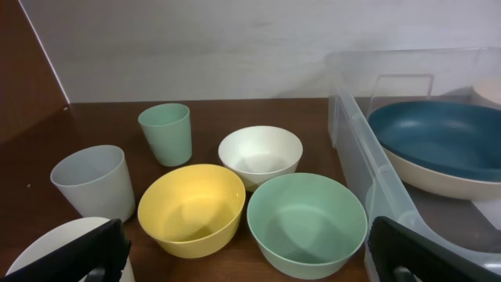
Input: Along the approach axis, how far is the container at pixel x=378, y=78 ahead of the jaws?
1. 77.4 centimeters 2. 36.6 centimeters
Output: 2. 36.6 centimeters
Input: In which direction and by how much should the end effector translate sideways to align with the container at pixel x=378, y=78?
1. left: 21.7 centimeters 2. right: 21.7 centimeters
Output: 2. right: 21.7 centimeters
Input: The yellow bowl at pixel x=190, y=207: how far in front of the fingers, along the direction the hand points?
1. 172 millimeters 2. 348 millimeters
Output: 1. 172 millimeters
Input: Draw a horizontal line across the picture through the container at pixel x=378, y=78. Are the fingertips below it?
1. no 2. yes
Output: 2. yes
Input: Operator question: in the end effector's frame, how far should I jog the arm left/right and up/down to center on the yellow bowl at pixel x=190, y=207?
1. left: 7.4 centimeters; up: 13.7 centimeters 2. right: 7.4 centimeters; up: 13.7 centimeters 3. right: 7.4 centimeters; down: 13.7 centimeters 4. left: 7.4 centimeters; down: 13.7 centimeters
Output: 4. left: 7.4 centimeters; down: 13.7 centimeters
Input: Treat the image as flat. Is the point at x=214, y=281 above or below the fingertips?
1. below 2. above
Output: 1. below
